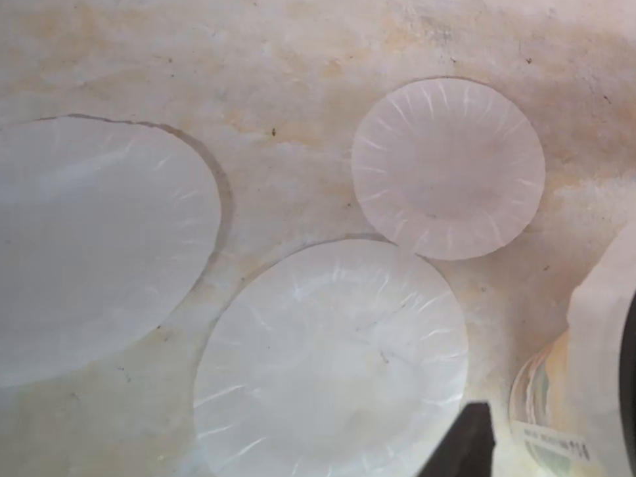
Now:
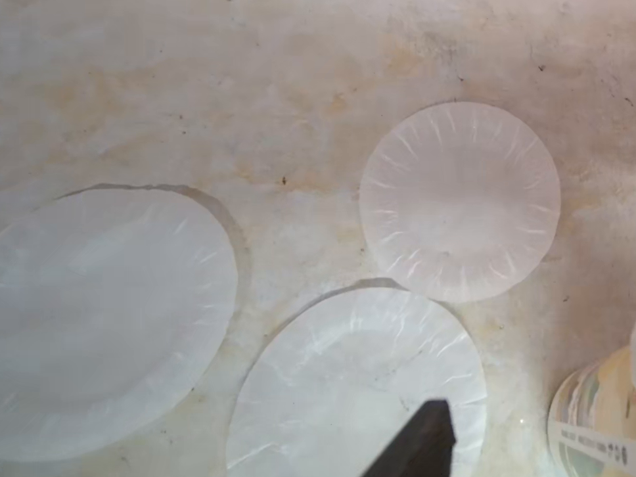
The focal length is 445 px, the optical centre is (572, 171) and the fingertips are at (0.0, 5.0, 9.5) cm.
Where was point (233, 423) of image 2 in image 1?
[202, 363]
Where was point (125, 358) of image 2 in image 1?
[88, 288]
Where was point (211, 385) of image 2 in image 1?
[180, 323]
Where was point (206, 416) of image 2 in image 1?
[171, 354]
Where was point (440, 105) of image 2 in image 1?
[433, 80]
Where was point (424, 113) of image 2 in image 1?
[417, 85]
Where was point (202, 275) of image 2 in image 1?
[181, 212]
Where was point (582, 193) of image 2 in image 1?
[563, 174]
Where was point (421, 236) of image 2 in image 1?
[409, 196]
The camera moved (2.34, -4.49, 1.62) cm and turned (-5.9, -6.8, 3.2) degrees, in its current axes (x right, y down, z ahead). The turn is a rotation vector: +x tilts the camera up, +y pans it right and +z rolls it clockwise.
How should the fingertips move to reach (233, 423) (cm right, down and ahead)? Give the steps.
Match in image 1: (202, 363)
Lens distortion: small
Corrected for the turn = (202, 363) rotated by (5.9, 6.8, -3.2) degrees = (304, 314)
Disparity in y = 314 - 423 = -109 px
Pixels from centre = 314 - 171 = 143 px
Depth = (focal length * move down - pixels from centre * move ahead) / disparity = (445 * (-4.49) - 143 * 1.62) / (-109) = (-1998.05 - 231.66) / (-109) = -2229.71 / (-109) = 20.5 cm
Right of the camera: about -15.7 cm
Down from the camera: about 10.9 cm
From the fingertips = (right, down, depth) - fingertips = (-15.7, 10.9, 20.5) - (0.0, 5.0, 9.5) = (-15.7, 5.9, 11.0) cm
Would the fingertips close on that exact spot? no
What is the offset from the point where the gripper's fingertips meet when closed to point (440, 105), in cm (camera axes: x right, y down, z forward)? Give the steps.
Match in image 1: (433, 80)
Lens distortion: small
Corrected for the turn = (433, 80) rotated by (5.9, 6.8, -3.2) degrees = (480, 41)
Disparity in y = 41 - 105 = -64 px
Pixels from centre = 41 - 171 = -130 px
Depth = (focal length * move down - pixels from centre * move ahead) / disparity = (445 * (-4.49) - (-130) * 1.62) / (-64) = (-1998.05 - (-210.6)) / (-64) = -1787.45 / (-64) = 27.9 cm
Right of the camera: about -8.3 cm
Down from the camera: about -3.9 cm
From the fingertips = (right, down, depth) - fingertips = (-8.3, -3.9, 27.9) - (0.0, 5.0, 9.5) = (-8.3, -8.9, 18.4) cm
Would the fingertips close on that exact spot? no
